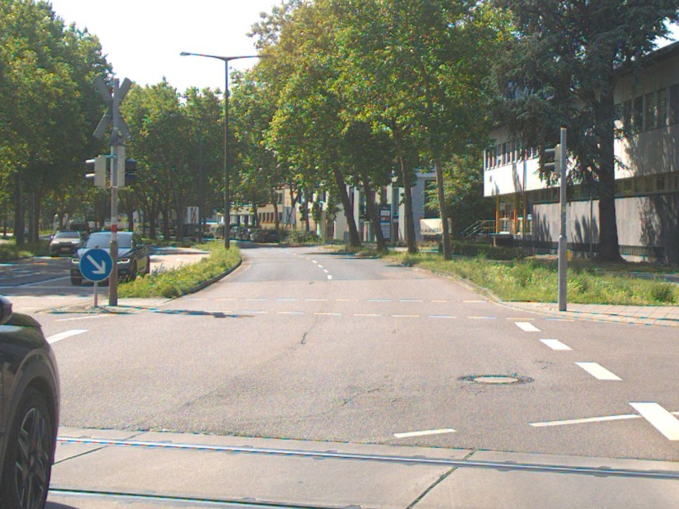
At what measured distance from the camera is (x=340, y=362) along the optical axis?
12273mm

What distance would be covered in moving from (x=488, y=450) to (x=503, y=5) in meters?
39.9

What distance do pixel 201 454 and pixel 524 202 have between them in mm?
67515

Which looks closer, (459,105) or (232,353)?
(232,353)

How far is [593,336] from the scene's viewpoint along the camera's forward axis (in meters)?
15.6

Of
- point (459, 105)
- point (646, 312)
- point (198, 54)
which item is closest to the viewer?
point (646, 312)

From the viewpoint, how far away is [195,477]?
23.6ft

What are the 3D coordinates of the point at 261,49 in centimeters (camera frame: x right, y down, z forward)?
(-477, -1205, 6921)

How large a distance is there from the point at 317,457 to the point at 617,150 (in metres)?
46.9

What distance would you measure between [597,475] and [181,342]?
27.8ft

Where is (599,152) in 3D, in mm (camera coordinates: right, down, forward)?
(10212, -3830, 42998)

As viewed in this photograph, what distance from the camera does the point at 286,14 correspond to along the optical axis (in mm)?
64871

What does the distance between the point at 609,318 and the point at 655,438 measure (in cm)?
1120

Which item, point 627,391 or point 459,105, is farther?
point 459,105

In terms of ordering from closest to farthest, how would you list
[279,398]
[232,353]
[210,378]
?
1. [279,398]
2. [210,378]
3. [232,353]

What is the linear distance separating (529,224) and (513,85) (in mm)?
29120

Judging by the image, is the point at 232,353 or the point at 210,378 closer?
the point at 210,378

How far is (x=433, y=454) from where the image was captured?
7.91 m

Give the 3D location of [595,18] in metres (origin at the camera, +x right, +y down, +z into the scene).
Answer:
(10.29, -9.05, 43.94)

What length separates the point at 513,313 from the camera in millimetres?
19957

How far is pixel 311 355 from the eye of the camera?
510 inches

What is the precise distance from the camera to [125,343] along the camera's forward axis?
14376mm

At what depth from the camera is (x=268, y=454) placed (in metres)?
7.87
